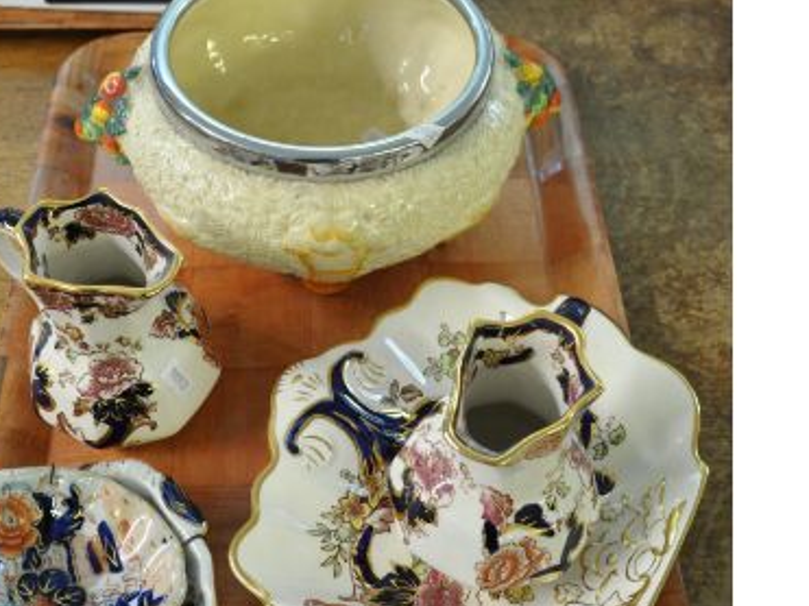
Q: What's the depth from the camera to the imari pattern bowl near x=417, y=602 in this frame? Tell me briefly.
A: Roughly 0.791 meters.
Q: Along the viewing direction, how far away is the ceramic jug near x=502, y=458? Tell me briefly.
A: Roughly 0.706 meters from the viewpoint.
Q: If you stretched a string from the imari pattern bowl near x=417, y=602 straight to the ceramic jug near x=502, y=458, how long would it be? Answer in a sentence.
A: I'd say 0.120 meters.
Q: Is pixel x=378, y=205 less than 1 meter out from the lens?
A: yes
